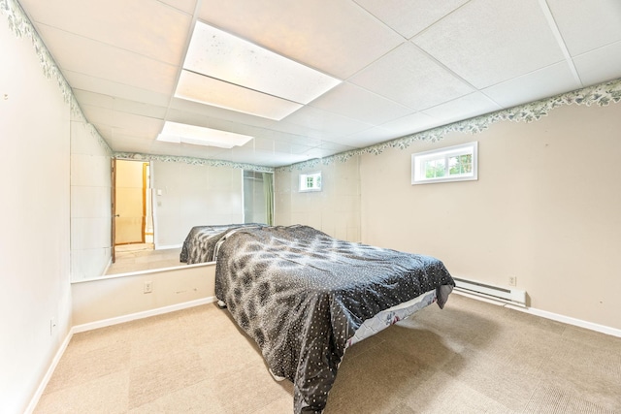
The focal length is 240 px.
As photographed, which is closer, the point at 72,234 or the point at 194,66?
the point at 194,66

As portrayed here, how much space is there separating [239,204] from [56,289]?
1.87 m

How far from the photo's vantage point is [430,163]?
139 inches

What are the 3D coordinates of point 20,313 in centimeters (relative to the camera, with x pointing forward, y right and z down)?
(124, -149, 55)

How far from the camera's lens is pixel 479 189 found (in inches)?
116

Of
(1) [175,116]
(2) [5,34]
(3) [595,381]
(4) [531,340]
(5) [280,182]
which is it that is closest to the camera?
(2) [5,34]

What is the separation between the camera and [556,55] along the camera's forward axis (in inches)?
67.6

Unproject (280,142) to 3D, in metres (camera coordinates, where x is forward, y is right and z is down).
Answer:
(3.56, -0.44, -0.96)

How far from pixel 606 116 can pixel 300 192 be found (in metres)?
3.47

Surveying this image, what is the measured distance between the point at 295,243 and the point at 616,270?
9.67ft

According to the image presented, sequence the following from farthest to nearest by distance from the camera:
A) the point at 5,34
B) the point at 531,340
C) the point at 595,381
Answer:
1. the point at 531,340
2. the point at 595,381
3. the point at 5,34

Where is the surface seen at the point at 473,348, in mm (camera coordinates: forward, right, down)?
(1943, 1315, 1140)

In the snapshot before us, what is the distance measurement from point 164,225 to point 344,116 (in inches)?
97.2

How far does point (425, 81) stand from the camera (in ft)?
6.73

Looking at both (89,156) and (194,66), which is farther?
(89,156)

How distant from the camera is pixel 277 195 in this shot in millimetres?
3691

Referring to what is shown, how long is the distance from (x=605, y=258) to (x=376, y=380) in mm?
2398

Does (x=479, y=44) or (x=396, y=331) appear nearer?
(x=479, y=44)

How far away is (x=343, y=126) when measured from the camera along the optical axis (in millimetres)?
3137

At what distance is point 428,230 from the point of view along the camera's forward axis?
11.4 ft

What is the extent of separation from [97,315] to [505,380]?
131 inches

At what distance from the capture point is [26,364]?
130 centimetres

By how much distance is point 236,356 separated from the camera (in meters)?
1.83
